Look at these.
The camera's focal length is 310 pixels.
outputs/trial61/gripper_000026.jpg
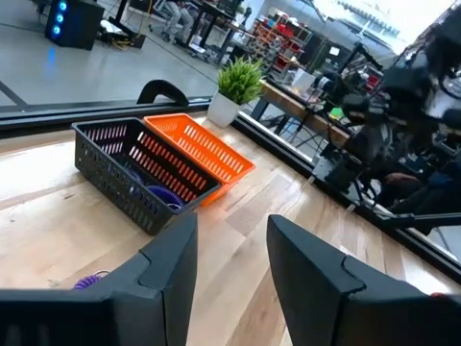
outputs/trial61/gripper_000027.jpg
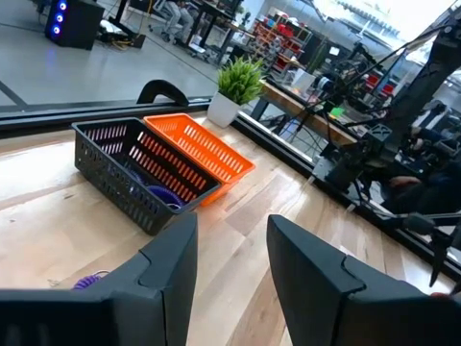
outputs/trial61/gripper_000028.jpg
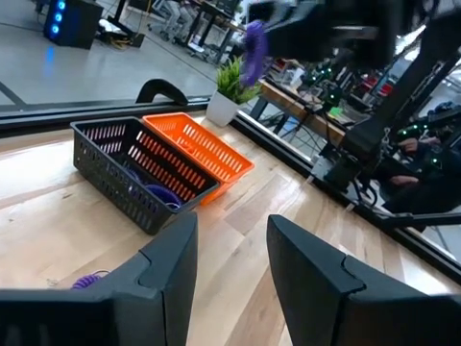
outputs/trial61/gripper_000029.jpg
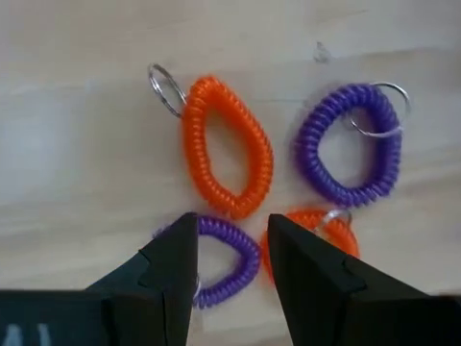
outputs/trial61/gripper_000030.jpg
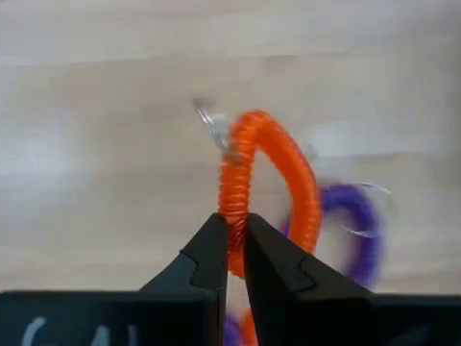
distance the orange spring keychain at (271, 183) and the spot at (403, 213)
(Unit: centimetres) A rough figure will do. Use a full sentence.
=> The distance separating the orange spring keychain at (271, 183) and the spot at (403, 213) is roughly 7 centimeters.
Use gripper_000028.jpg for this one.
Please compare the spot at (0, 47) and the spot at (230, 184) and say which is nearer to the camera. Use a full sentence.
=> Looking at the spot at (0, 47) and the spot at (230, 184), the camera sits closer to the spot at (230, 184).
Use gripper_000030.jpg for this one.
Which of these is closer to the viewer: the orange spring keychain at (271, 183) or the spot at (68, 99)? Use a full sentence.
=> Comparing the orange spring keychain at (271, 183) and the spot at (68, 99), the smaller distance from the camera belongs to the spot at (68, 99).
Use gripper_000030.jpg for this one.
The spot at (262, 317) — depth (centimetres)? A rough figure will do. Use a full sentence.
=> Looking through the camera, the spot at (262, 317) is about 8 centimeters away.
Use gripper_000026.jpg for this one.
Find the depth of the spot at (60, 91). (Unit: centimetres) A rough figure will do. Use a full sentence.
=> By my estimate, the spot at (60, 91) is 220 centimeters from the camera.
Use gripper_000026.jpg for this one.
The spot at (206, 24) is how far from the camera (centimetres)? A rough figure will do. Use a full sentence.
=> The photo places the spot at (206, 24) at a depth of 399 centimeters.
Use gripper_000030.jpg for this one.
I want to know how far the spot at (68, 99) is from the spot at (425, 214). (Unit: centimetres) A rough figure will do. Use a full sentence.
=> The real-world distance between the spot at (68, 99) and the spot at (425, 214) is approximately 19 centimeters.
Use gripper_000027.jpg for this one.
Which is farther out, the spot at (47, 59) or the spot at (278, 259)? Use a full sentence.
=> Of the spot at (47, 59) and the spot at (278, 259), the one farther from the camera is the spot at (47, 59).
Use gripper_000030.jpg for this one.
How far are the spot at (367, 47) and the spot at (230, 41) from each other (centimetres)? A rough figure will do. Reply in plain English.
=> Straight-line distance, the spot at (367, 47) to the spot at (230, 41): 6 centimeters.
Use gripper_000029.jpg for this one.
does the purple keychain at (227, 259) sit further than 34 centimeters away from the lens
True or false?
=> False.
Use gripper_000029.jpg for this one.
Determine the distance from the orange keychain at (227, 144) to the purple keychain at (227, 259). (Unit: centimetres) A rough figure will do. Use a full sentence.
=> Going straight from the orange keychain at (227, 144) to the purple keychain at (227, 259) covers 6 centimeters.
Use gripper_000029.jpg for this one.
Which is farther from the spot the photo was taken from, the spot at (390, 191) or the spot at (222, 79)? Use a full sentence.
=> Ranking the spot at (390, 191) and the spot at (222, 79) by depth, the farther comes out as the spot at (390, 191).
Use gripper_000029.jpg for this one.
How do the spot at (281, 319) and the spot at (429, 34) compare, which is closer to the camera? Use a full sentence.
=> Of the spot at (281, 319) and the spot at (429, 34), nearest the camera position is the spot at (429, 34).
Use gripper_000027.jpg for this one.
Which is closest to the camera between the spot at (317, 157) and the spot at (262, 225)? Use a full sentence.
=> Looking at the spot at (317, 157) and the spot at (262, 225), what sits nearer the lens is the spot at (262, 225).
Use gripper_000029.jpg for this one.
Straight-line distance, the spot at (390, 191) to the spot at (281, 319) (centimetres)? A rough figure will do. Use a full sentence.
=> The spot at (281, 319) lies at a distance from the spot at (390, 191) of about 9 centimeters.
